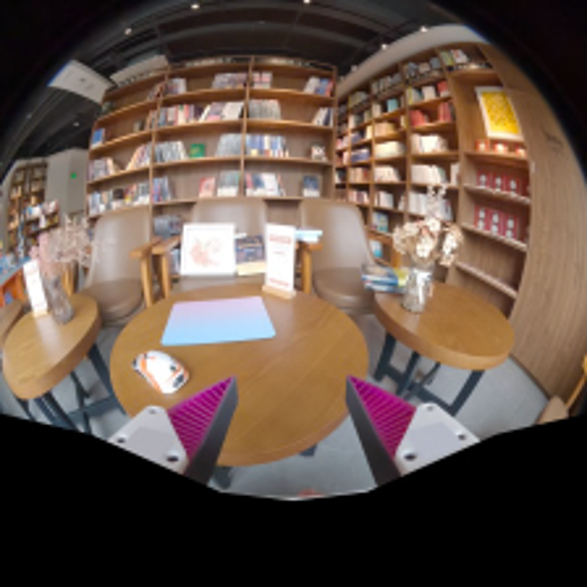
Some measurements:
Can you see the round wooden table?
yes
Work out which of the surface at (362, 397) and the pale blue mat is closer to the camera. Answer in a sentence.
The surface at (362, 397) is closest.
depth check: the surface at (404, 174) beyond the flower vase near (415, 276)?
yes
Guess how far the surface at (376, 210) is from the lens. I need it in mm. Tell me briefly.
About 3169 mm.
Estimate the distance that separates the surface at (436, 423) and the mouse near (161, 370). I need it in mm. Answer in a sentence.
I get 381 mm.
